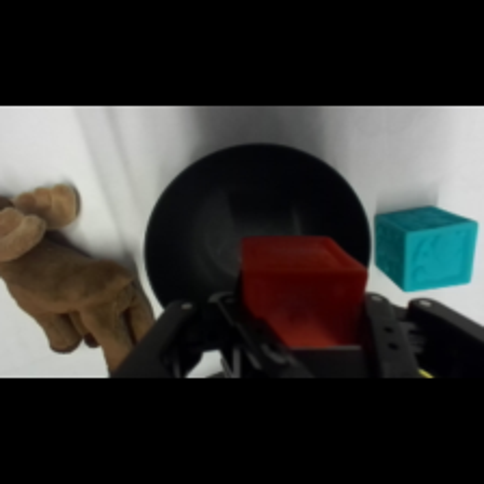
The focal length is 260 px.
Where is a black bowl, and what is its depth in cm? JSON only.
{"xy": [197, 227], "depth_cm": 24.5}
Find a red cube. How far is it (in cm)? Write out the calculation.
Pixel: (307, 290)
Edge pixels: (243, 293), (364, 293)
Size in the image = 364 − 243 = 121 px
Real size ≈ 5.2 cm
Depth = focal length × real size ÷ size in the image = 260 × 5.2 ÷ 121 = 11.2 cm
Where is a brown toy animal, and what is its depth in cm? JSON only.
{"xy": [72, 297], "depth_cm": 22.1}
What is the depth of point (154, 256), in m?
0.207
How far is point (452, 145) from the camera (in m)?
0.228
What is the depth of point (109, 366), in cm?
25.2
